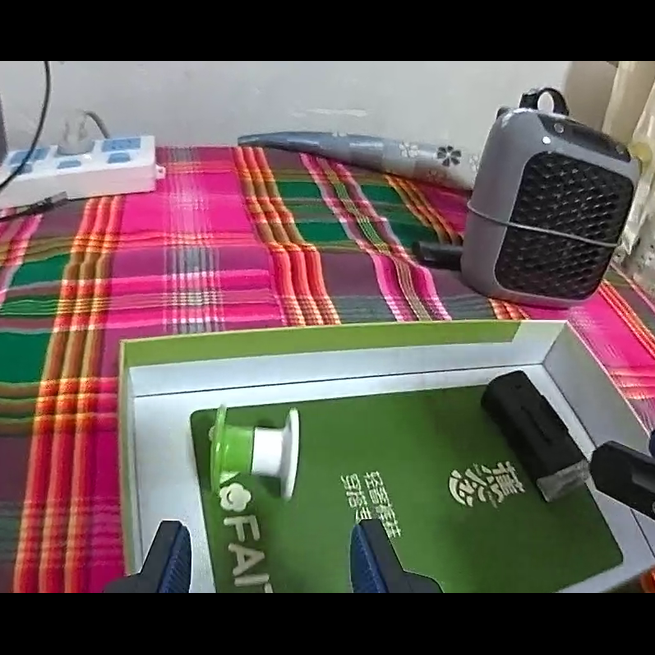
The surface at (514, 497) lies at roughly 21.1 centimetres from the camera.
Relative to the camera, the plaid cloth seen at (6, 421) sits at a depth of 19.1 centimetres.
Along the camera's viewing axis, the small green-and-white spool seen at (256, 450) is 17.7 centimetres out.
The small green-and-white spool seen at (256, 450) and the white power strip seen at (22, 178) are 31.0 centimetres apart.
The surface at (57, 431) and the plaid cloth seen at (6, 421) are 2.8 centimetres apart.
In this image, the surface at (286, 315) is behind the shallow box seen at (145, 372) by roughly 7.4 centimetres.
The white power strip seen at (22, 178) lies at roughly 33.4 centimetres from the camera.
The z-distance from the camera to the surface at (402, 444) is 22.2 centimetres.
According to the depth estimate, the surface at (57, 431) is 19.4 centimetres from the camera.
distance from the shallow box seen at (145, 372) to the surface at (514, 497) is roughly 17.4 centimetres
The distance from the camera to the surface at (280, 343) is 22.1 centimetres.
